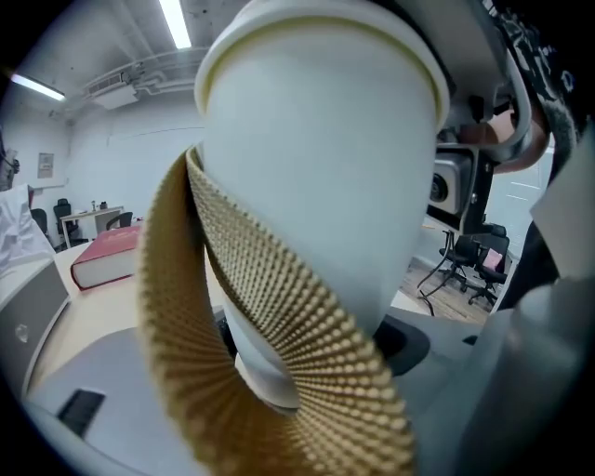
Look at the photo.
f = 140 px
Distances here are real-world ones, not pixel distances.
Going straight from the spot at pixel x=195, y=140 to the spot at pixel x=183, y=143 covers 0.24m.
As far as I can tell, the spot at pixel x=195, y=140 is 1.93m from the camera.
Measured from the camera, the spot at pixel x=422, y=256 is 2.55m away.
